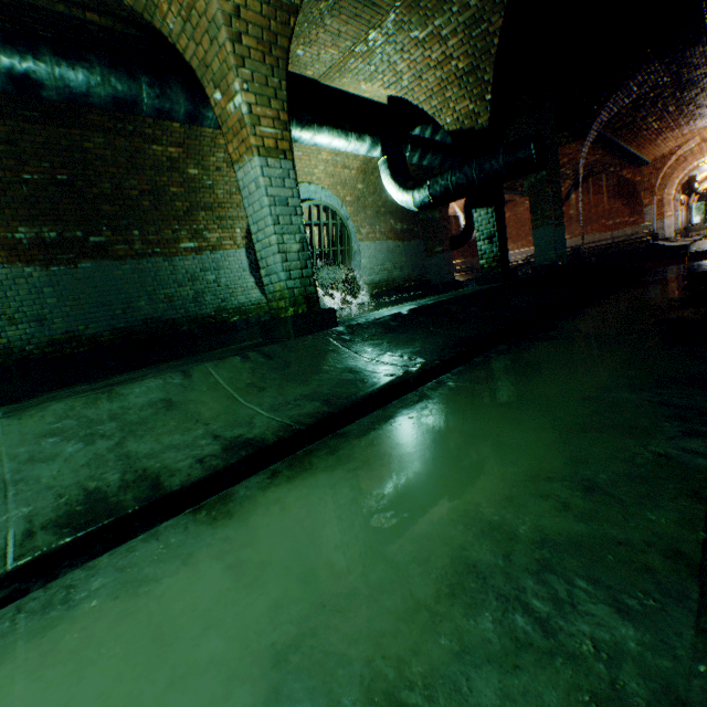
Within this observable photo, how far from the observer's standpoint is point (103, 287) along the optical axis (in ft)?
22.1

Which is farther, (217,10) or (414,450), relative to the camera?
(217,10)

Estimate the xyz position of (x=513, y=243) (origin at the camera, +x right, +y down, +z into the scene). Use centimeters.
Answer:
(1151, -793, 2550)

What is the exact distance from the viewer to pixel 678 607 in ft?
2.62

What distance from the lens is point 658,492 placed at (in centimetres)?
117

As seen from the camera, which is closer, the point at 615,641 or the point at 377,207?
the point at 615,641

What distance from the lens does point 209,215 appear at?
798cm

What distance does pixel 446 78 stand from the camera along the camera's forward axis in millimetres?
6203

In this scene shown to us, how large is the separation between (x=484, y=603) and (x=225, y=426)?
174 cm

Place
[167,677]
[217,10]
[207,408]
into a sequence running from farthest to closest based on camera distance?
[217,10] > [207,408] > [167,677]

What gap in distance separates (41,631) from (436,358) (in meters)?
2.76

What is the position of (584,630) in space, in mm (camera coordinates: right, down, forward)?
(515, 616, 787)

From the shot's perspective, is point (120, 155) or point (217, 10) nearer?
point (217, 10)

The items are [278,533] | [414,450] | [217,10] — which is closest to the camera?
[278,533]

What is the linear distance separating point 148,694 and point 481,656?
0.77 m

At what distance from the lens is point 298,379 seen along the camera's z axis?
9.55 ft

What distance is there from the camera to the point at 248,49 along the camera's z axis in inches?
129

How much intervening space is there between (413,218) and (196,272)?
833cm

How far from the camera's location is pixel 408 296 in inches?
484

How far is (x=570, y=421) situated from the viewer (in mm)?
1766

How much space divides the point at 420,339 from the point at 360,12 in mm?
5166

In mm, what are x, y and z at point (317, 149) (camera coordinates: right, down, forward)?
(-905, -5140, 8914)

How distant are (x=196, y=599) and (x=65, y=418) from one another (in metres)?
1.76
